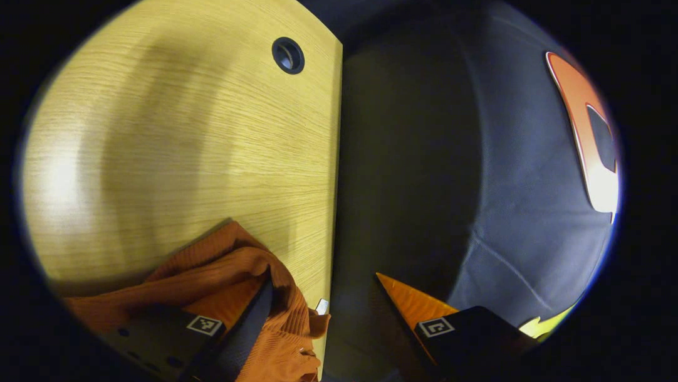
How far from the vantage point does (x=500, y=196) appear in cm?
17.1

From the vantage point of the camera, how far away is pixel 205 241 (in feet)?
0.376

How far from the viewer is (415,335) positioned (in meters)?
0.061

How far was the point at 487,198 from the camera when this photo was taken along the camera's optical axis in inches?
6.91

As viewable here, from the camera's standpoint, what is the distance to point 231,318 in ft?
0.231

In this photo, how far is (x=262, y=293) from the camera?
0.342 ft

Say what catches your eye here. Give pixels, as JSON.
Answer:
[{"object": "orange garment", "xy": [284, 317]}]

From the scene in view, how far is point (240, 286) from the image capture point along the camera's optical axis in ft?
0.352

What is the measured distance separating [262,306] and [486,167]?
247 millimetres

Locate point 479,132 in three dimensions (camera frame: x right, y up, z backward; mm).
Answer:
(154, 74, -172)

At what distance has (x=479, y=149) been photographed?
17.4 cm

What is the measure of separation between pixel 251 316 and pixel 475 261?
232mm

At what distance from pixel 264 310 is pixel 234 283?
0.029 meters

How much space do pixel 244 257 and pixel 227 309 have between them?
47 mm

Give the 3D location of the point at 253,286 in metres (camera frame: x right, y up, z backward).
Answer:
(-0.055, -0.071, -0.108)
